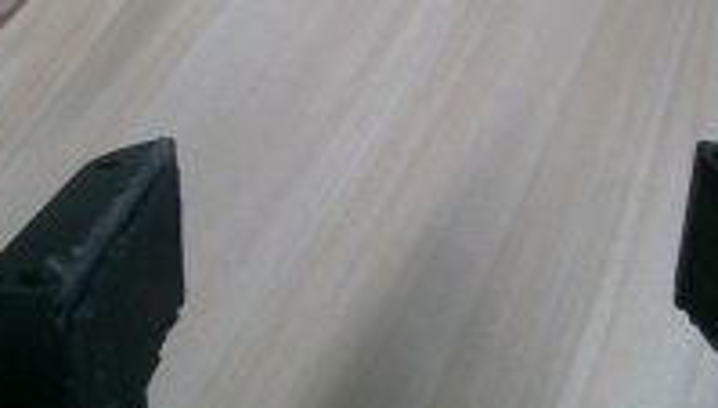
Is the distance from the camera to pixel (384, 330) smaller than the distance from the camera to pixel (499, 12)?
(A) Yes
(B) No
=> (A) Yes
Find the depth of pixel (553, 59).
(A) 67 cm
(B) 19 cm
(C) 35 cm
(D) 127 cm
=> (B) 19 cm
At what distance from the camera does pixel (236, 74) appear?
(A) 4 cm
(B) 18 cm
(C) 9 cm
=> (B) 18 cm
Is it more than 10 cm from the camera to pixel (344, 23)?
(A) No
(B) Yes
=> (B) Yes
Estimate depth: pixel (524, 55).
(A) 19 cm
(B) 31 cm
=> (A) 19 cm
how about pixel (481, 55), is it farther than 30 cm from the camera
(A) No
(B) Yes
=> (A) No
